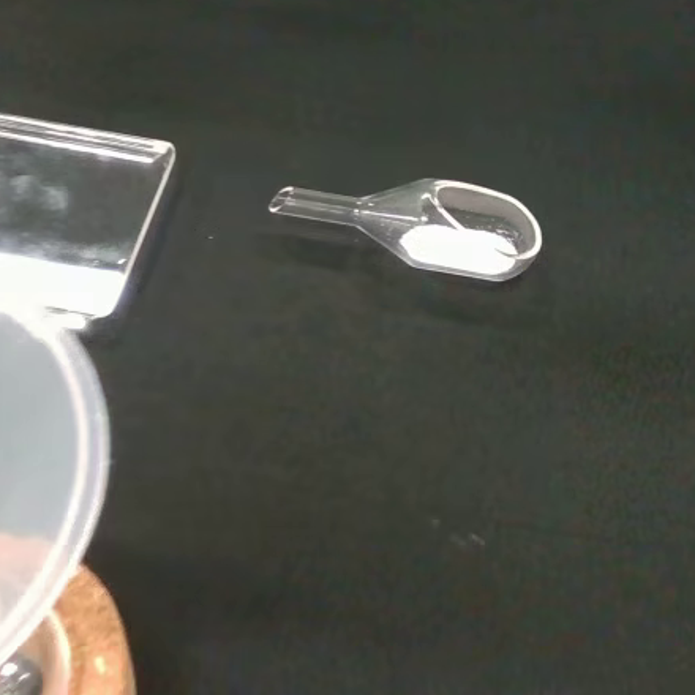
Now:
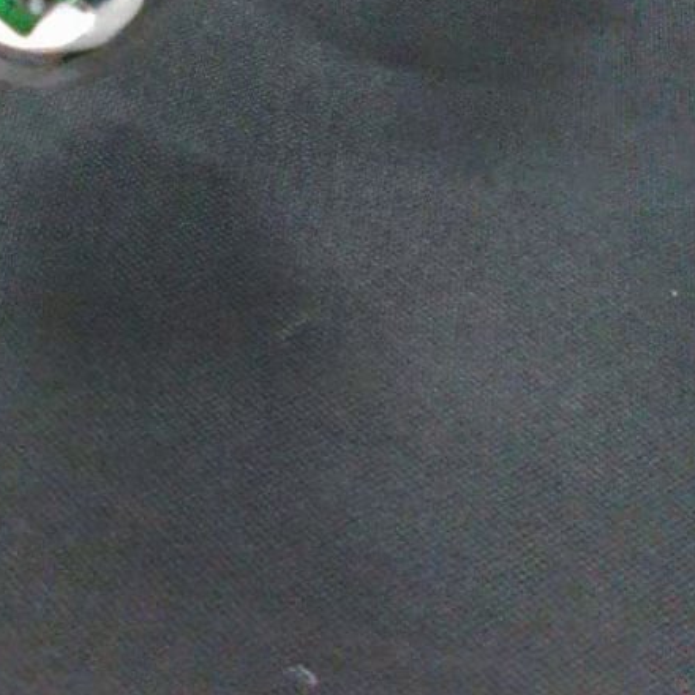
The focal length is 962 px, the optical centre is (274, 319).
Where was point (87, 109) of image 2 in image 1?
[342, 333]
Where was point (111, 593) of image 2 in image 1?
[369, 495]
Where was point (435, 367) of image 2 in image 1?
[476, 427]
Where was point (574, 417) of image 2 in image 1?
[527, 446]
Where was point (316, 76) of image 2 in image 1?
[427, 321]
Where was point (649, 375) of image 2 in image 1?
[555, 432]
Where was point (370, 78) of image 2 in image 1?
[448, 322]
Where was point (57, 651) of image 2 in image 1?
[354, 512]
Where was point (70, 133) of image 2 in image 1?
[336, 342]
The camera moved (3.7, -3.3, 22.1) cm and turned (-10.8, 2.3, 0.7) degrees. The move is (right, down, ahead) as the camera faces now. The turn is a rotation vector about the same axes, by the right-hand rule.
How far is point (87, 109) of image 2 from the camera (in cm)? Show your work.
In image 1: (342, 333)
Lens distortion: small
Without the rotation = (342, 333) rotated by (10.8, -2.3, -0.7) degrees = (303, 149)
Parallax in x = 303 - 87 = 216 px
Pixels from centre = 303 - 274 = 29 px
Depth = (focal length × move right - pixels from centre × move ahead) / parallax = (962 × 3.7 - 29 × 22.1) / 216 = (3559.4 - 640.9) / 216 = 2918.5 / 216 = 13.5 cm
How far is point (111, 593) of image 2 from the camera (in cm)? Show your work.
In image 1: (369, 495)
Lens distortion: small
Without the rotation = (369, 495) rotated by (10.8, -2.3, -0.7) degrees = (330, 311)
Parallax in y = 311 - 593 = -282 px
Pixels from centre = 311 - 319 = -8 px
Depth = (focal length × move down - pixels from centre × move ahead) / parallax = (962 × (-3.3) - (-8) × 22.1) / (-282) = (-3174.6 - (-176.8)) / (-282) = -2997.8 / (-282) = 10.6 cm
